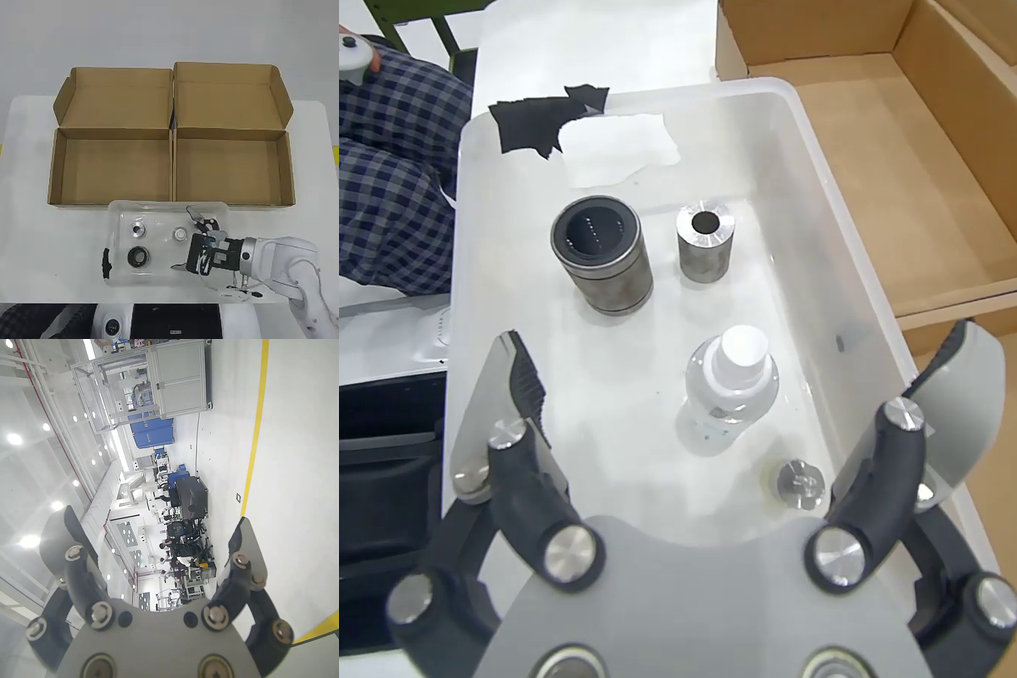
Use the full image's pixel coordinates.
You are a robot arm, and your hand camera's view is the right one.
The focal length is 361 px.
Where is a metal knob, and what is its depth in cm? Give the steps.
Location: (802, 484)
Endpoints: (792, 506), (808, 463)
Apparent size = sqrt((808 - 792)^2 + (506 - 463)^2) = 46 px
Real size ≈ 2.6 cm
Depth = focal length * real size / apparent size = 361 * 2.6 / 46 = 20.4 cm
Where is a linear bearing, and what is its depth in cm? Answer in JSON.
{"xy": [601, 257], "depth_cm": 20.0}
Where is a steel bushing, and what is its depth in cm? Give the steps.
Location: (705, 243)
Endpoints: (677, 243), (731, 243)
Apparent size = 731 - 677 = 54 px
Real size ≈ 3.5 cm
Depth = focal length * real size / apparent size = 361 * 3.5 / 54 = 23.4 cm
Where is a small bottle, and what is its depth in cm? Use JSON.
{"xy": [728, 390], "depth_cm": 12.8}
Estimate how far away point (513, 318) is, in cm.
25.1
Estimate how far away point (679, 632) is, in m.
0.049
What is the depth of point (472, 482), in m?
0.080
